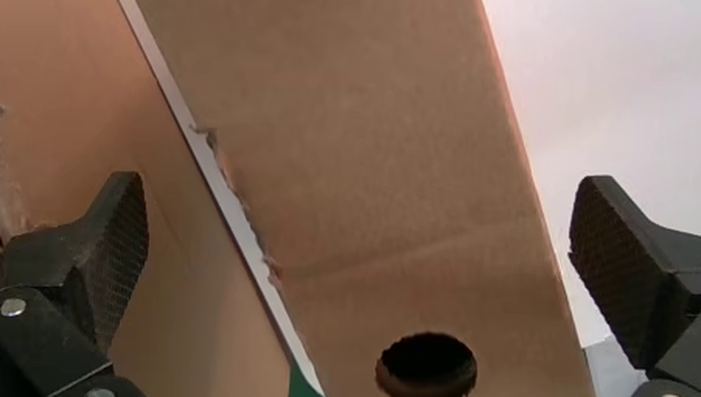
Query: Which lies at the greater depth: the small box near (359, 136) or the spot at (14, 140)?
Result: spot at (14, 140)
Query: How far is it from the small box near (359, 136) over to the spot at (19, 243), in metres?
Result: 0.069
Query: I need to know: is the spot at (181, 374) nearer the camera than the spot at (669, 319) is?
Result: nope
Query: please estimate depth for the spot at (19, 131)
Use metres.
Result: 0.189
